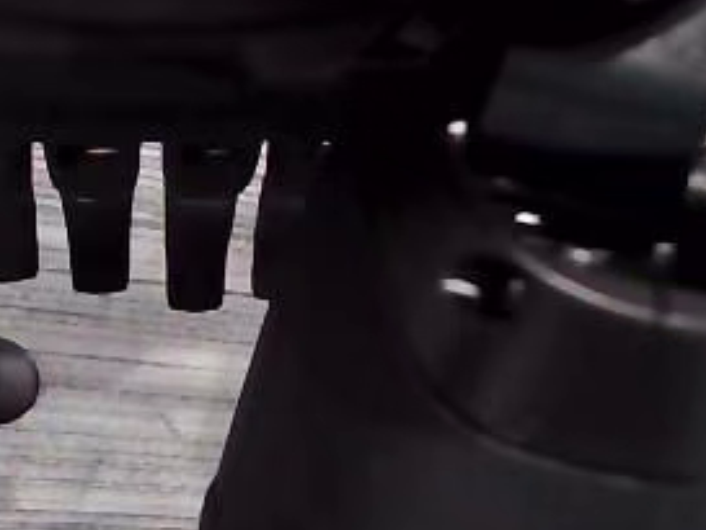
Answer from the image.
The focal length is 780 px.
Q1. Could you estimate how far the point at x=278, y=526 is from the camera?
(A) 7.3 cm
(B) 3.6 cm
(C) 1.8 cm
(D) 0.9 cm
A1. A

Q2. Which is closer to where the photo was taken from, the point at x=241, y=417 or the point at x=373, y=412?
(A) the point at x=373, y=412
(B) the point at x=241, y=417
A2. A

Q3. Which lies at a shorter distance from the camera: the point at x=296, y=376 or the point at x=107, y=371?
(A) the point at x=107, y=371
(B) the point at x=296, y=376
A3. B

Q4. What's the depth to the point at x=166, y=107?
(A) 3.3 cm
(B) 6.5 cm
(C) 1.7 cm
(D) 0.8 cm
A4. B

